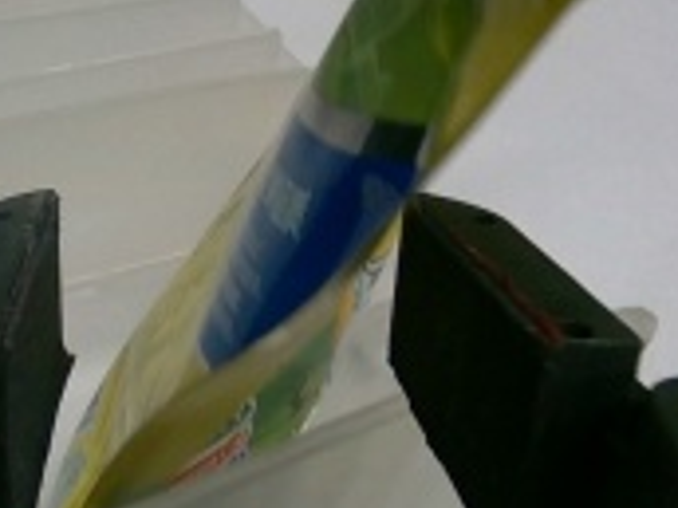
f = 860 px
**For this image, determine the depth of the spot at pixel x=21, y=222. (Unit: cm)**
roughly 9 centimeters

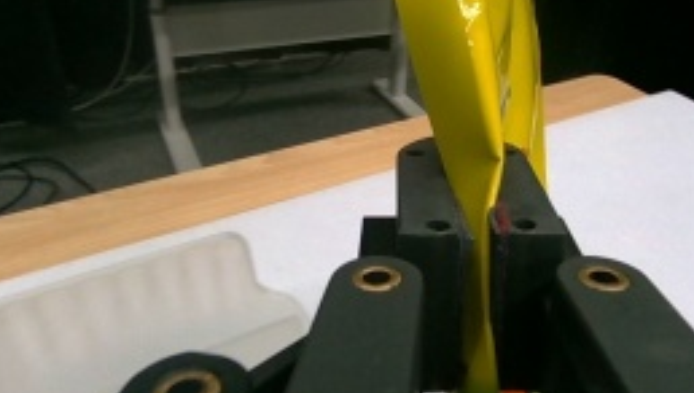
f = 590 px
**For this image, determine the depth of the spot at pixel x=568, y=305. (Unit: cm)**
roughly 7 centimeters

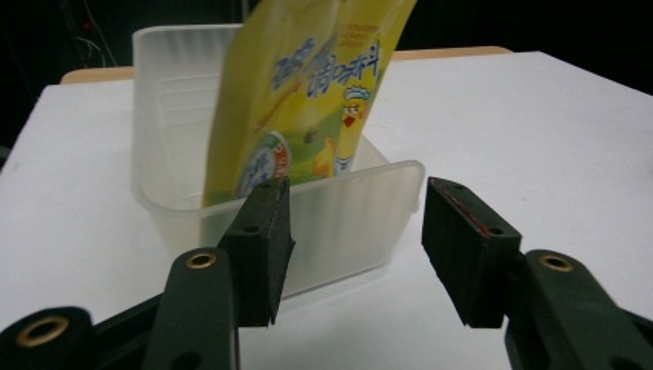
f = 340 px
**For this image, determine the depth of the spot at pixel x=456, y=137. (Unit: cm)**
roughly 36 centimeters

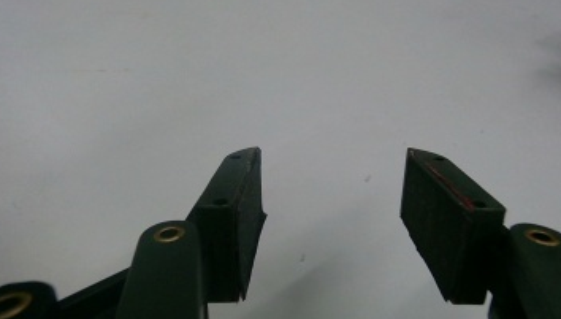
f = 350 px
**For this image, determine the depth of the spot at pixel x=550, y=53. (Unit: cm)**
roughly 27 centimeters

